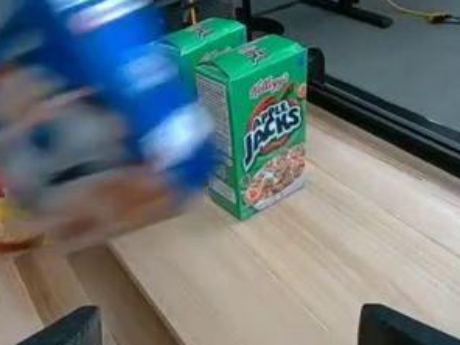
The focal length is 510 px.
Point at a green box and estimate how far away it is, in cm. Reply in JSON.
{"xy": [252, 80], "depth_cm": 34.7}
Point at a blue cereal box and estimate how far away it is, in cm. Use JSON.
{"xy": [25, 33], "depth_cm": 17.7}
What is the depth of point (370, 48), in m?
3.031
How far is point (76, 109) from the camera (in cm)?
18.8
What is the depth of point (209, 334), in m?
0.337
